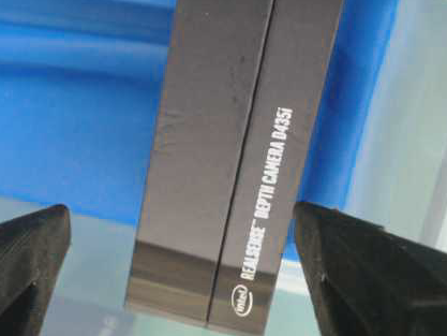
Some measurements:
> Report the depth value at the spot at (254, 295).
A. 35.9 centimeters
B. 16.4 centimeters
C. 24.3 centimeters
C
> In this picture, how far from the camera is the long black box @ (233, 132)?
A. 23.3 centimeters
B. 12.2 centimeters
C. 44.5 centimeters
A
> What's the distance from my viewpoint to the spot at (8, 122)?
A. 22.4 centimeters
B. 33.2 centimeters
B
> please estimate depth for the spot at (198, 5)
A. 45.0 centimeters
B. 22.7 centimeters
B
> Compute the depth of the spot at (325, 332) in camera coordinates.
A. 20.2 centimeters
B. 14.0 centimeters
B
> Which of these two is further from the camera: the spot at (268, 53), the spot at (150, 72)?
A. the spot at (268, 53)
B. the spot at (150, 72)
B
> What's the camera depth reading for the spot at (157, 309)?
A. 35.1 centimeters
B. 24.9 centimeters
B
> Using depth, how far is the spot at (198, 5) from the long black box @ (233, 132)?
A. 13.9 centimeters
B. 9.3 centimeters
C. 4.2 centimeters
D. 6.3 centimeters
C
